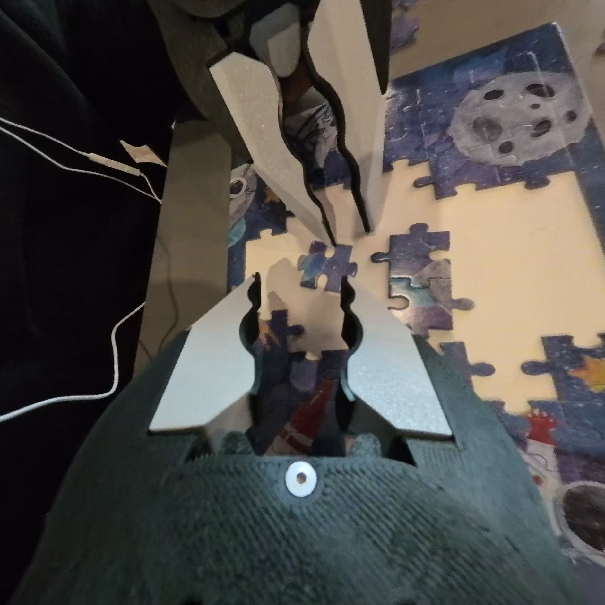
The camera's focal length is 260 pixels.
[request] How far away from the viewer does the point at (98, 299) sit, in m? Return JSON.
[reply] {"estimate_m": 0.191}
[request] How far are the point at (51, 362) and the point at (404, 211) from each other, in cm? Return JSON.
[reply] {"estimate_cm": 24.1}
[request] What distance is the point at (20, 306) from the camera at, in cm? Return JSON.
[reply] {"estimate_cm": 15.7}
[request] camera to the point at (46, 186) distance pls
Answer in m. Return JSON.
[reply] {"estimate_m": 0.177}
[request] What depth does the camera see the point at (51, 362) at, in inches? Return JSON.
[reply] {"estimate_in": 6.6}
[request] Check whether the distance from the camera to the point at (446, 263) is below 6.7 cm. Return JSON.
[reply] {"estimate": false}
